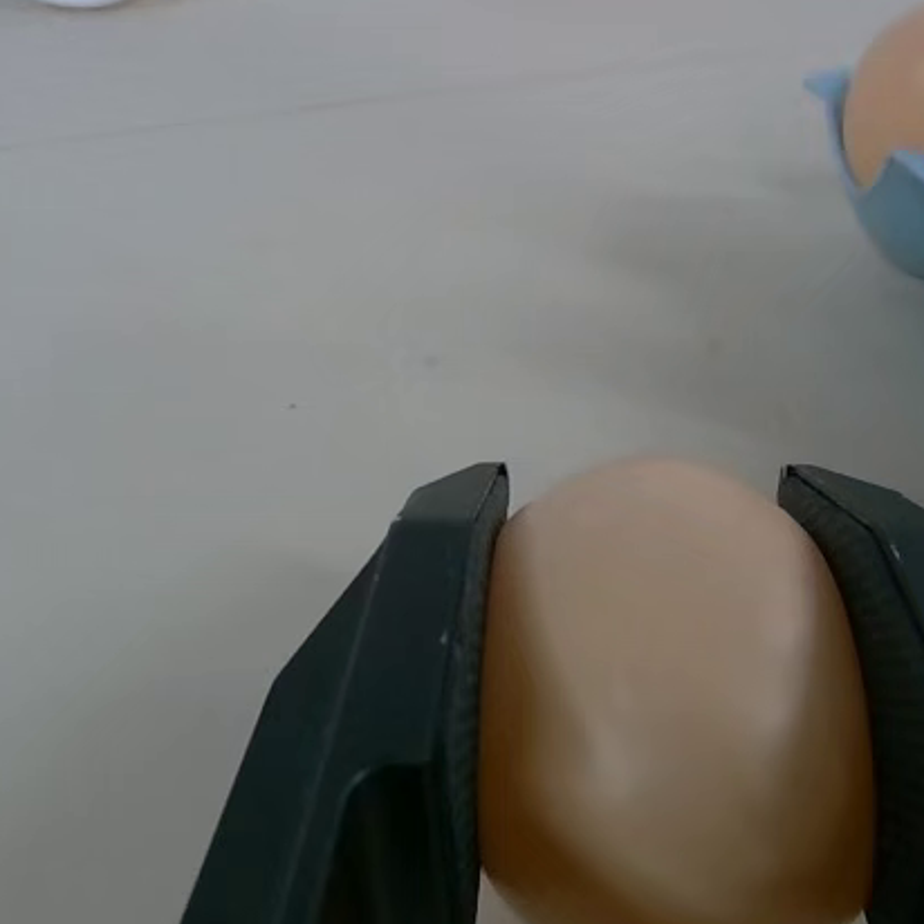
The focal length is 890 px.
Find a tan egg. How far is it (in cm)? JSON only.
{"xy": [678, 772], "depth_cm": 6.6}
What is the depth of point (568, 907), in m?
0.068
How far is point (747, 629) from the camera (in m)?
0.071
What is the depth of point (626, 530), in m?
0.080
